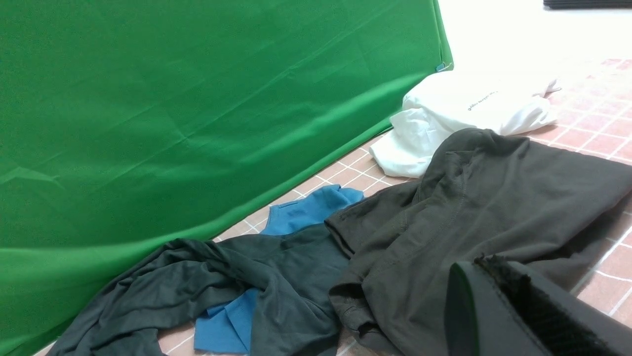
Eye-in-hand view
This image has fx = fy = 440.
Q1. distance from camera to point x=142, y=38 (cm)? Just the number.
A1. 56.6

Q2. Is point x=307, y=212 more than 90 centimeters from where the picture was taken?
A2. no

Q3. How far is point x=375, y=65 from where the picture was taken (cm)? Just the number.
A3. 78.7

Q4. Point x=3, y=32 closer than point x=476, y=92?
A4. yes

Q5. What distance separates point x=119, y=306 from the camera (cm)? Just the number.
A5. 56.8

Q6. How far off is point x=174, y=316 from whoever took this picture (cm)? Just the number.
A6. 54.8

